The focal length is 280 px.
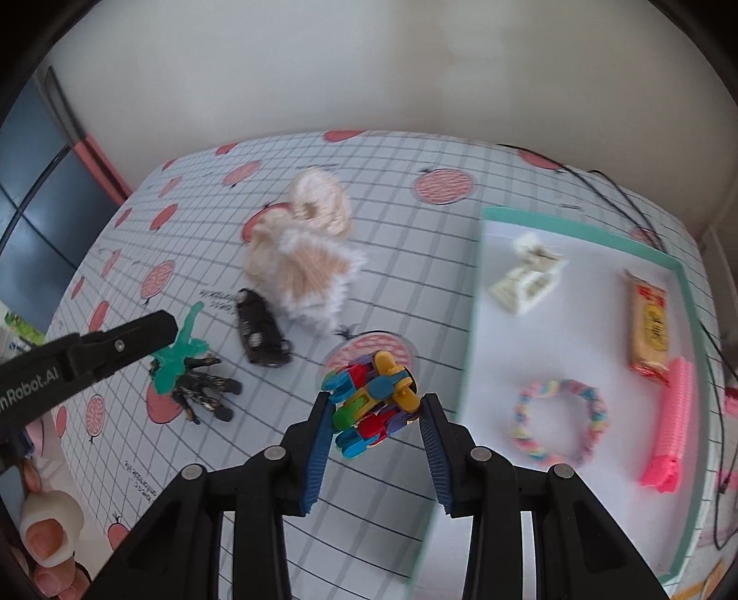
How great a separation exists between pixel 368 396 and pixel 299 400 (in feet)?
0.33

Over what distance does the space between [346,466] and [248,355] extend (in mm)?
103

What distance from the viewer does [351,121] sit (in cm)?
41.5

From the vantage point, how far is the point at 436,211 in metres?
0.26

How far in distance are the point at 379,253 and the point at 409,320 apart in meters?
0.07

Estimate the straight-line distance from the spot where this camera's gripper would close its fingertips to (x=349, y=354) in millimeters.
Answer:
80

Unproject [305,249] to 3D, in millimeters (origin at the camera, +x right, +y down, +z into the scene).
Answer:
(-53, -58, 209)

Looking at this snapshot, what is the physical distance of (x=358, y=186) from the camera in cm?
29.3

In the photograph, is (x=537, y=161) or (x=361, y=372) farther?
(x=537, y=161)

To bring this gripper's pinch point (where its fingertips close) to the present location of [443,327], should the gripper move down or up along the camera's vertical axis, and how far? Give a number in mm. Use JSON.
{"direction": "up", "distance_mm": 35}

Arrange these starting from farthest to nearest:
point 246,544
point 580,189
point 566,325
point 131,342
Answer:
point 580,189 > point 566,325 > point 131,342 > point 246,544

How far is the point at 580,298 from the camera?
18.5cm

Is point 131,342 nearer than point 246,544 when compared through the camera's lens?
No

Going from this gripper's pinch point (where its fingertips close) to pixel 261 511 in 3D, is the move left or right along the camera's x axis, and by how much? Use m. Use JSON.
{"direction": "left", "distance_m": 0.029}

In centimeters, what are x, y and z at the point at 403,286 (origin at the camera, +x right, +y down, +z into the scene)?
(2.3, -3.1, 22.3)

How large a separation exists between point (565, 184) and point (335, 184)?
266 mm

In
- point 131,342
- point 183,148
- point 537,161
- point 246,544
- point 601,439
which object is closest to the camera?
point 246,544

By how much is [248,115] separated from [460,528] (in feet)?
2.44

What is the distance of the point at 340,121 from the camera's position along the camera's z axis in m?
0.42

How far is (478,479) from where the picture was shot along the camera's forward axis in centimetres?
7.1

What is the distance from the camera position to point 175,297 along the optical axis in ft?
0.90

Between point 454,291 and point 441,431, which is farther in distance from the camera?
point 454,291

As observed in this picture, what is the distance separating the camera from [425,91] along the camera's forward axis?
319mm

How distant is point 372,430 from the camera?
111mm

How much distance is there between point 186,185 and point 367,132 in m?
0.37

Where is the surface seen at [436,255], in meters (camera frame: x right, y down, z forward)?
(0.053, -0.060, 0.231)

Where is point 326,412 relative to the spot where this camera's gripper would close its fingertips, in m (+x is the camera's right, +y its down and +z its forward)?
(-0.020, -0.003, -0.023)
